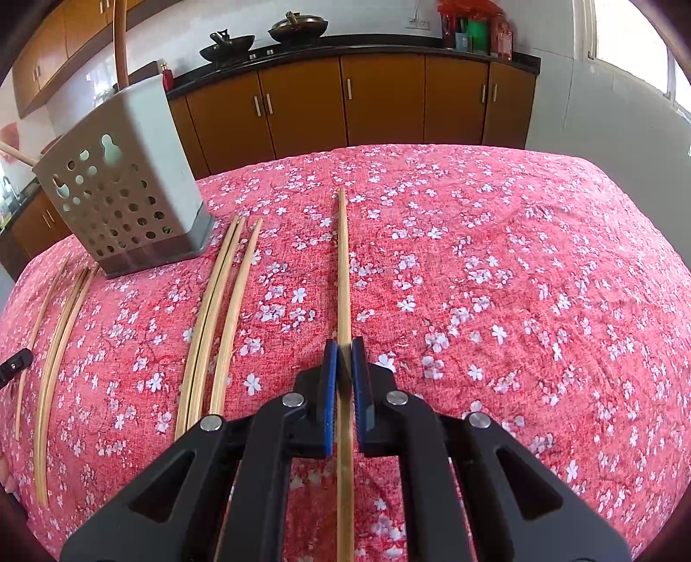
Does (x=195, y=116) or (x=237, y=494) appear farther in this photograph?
(x=195, y=116)

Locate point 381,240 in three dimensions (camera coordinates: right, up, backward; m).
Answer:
(0.025, 0.028, -0.182)

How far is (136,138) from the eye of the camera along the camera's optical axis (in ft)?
0.353

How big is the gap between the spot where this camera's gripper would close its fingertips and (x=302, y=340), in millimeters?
24

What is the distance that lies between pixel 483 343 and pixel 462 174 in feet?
0.632

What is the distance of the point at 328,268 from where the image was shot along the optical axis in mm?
168

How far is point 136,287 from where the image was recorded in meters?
0.172

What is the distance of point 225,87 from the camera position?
90.7 centimetres

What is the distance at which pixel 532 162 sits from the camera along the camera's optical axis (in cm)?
27.5

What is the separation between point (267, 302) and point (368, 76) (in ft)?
4.201

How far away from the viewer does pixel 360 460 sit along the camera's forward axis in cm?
9.4

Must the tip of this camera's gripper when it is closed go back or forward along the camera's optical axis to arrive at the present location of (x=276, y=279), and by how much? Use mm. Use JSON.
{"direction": "forward", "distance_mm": 36}

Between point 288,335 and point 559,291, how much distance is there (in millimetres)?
178

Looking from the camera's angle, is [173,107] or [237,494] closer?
[237,494]

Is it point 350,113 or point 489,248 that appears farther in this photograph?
point 350,113

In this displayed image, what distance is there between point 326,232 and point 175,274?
0.123 m

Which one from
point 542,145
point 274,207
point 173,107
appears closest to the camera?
point 274,207

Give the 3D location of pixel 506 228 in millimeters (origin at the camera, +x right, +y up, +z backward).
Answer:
(131, 43, -185)

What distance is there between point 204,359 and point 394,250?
135mm

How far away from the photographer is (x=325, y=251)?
7.02 inches

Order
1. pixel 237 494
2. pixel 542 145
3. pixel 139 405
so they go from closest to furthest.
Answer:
pixel 237 494
pixel 139 405
pixel 542 145

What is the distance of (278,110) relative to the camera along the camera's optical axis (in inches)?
41.45

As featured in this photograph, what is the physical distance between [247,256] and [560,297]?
0.216 metres

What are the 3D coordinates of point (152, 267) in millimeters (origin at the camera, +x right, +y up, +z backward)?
(-167, 11, -187)

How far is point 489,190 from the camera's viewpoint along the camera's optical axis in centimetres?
22.2

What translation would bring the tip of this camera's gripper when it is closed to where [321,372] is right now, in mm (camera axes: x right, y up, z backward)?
(-10, 4, 39)

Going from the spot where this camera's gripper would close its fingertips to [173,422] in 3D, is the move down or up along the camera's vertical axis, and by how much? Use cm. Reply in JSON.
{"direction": "down", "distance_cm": 3.9}
